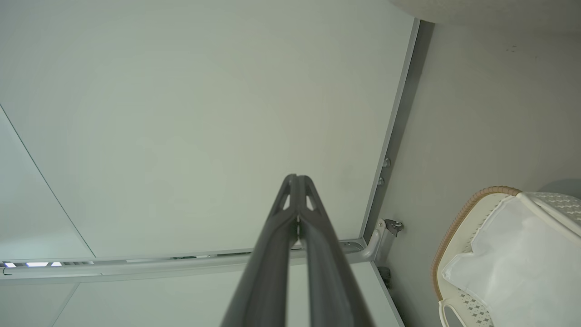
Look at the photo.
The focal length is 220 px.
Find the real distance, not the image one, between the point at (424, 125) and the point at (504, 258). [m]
0.416 m.
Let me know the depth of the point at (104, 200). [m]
0.786 m.
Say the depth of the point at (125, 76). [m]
0.600 m.
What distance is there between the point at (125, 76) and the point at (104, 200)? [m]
0.468 m.
